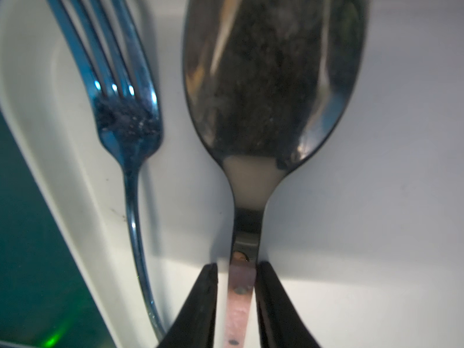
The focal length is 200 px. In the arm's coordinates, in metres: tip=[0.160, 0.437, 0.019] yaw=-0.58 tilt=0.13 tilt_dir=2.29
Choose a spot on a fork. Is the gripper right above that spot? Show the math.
Fork: at (122, 98)
Going straight down, the gripper lands at: (241, 285)
Offset right in the image: about -0.041 m
Offset up in the image: about 0.079 m
Image right, in the arm's axes = (cos(yaw), sin(yaw)) = (cos(-0.58), sin(-0.58)) = (0.836, -0.548)
Image up, in the arm's axes = (-sin(yaw), cos(yaw)) = (0.548, 0.836)
Move = offset right * image right + offset up * image up = -0.041 * (0.836, -0.548) + 0.079 * (0.548, 0.836) = (0.009, 0.089) m
Goal = tip + move = (0.160, 0.437) + (0.009, 0.089) = (0.169, 0.526) m
Distance to move = sqrt(0.009^2 + 0.089^2) = 0.089 m
Lined up (within 0.02 m)? 0.089 >= 0.02, so no
